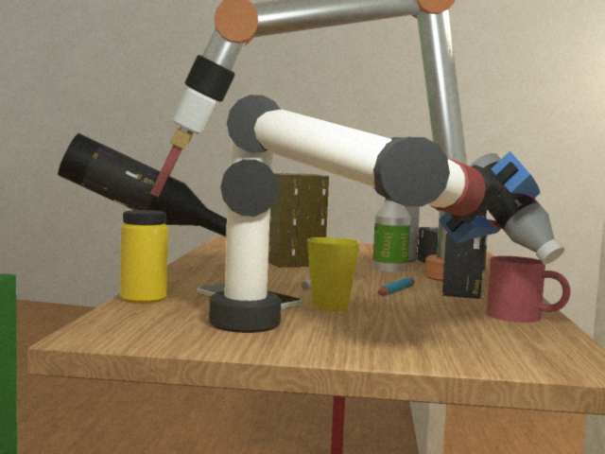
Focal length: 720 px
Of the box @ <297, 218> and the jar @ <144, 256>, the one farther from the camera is the box.
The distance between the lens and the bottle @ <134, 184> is 1135 mm.
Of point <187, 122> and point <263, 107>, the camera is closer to point <263, 107>.
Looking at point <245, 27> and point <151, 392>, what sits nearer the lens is point <245, 27>.
